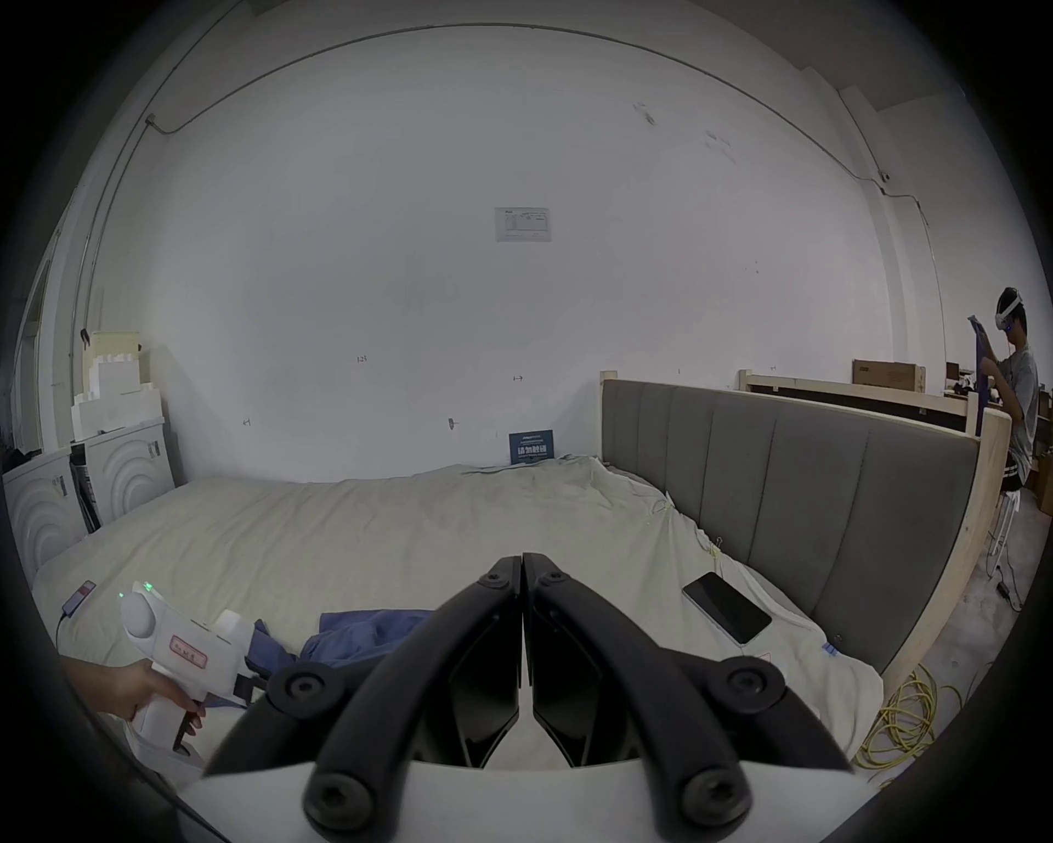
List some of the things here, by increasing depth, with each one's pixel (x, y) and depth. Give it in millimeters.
- black smartphone: [739, 617], 330 mm
- blue folded cloth: [342, 639], 339 mm
- dark blue sign: [534, 446], 1255 mm

